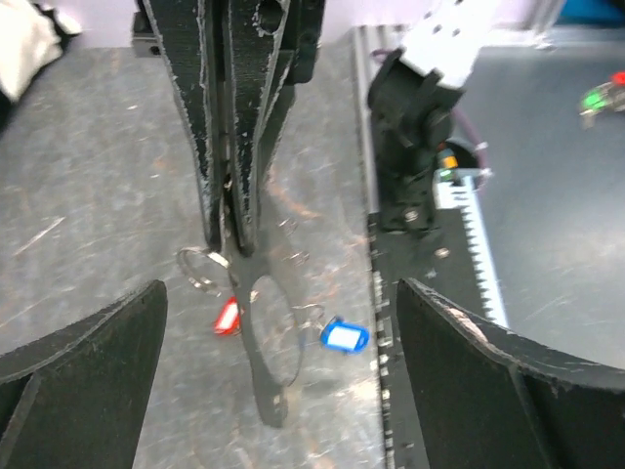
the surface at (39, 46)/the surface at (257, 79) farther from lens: surface at (39, 46)
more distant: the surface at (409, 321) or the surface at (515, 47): surface at (515, 47)
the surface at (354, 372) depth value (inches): 16.1
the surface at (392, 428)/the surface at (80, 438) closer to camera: surface at (80, 438)
